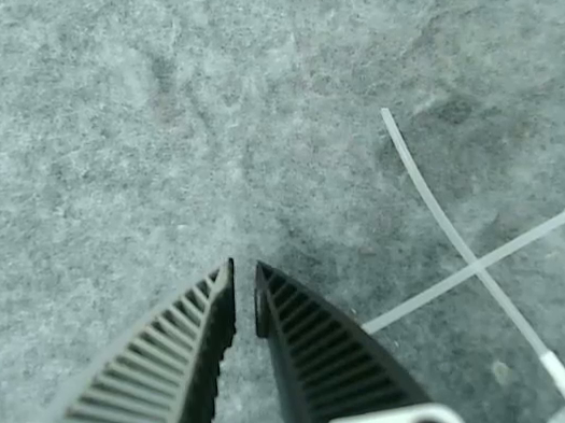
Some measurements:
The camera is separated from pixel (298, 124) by 6.4 inches.
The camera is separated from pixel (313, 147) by 6.3 inches.
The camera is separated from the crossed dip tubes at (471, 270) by 5.8 inches.
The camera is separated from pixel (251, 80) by 6.5 inches.
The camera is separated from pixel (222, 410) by 5.7 inches.
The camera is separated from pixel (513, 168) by 6.1 inches.
